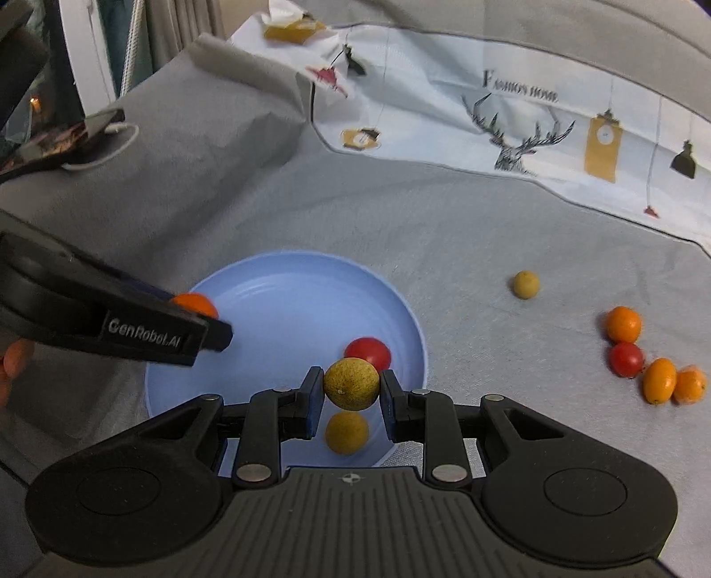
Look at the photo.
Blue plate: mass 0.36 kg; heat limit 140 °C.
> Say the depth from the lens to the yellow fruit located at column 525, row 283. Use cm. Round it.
27 centimeters or so.
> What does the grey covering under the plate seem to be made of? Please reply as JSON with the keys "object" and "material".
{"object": "grey covering", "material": "fabric"}
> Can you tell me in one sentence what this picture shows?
A black gripper holds a small round yellowish fruit above a blue plate on a grey cloth, with more small red, orange and yellow fruits around and another black robot arm at the left.
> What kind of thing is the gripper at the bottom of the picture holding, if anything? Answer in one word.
Fruit
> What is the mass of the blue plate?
The blue plate has a mass of 0.36 kg.
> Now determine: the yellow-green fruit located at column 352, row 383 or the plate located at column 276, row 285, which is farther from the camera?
The plate is the farther one.
